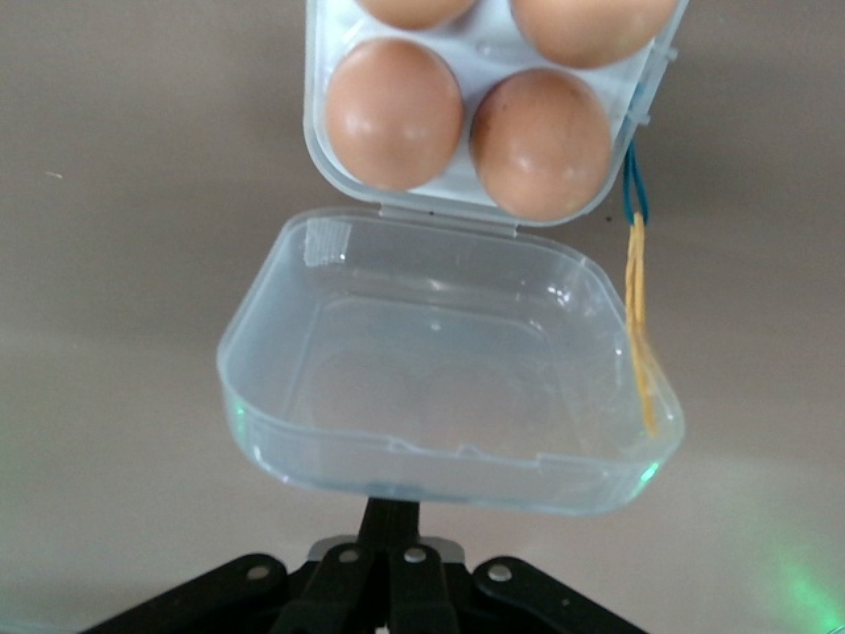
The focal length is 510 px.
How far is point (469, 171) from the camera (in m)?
0.166
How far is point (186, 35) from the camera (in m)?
0.174
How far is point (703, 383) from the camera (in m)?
0.277
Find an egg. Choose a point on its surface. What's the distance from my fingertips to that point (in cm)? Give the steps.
Where the fingertips would meet: pixel (394, 516), depth ≈ 16.4 cm
Egg: pixel (541, 131), depth ≈ 14.6 cm
Ahead = object depth − fingertip depth = 14.6 − 16.4 = -1.8 cm
Right of the fingertips ≈ 4.3 cm
Down from the fingertips ≈ -11.7 cm
Straight-line distance = √(ahead² + right² + down²) = √((-1.8)² + 4.3² + (-11.7)²) = 12.6 cm
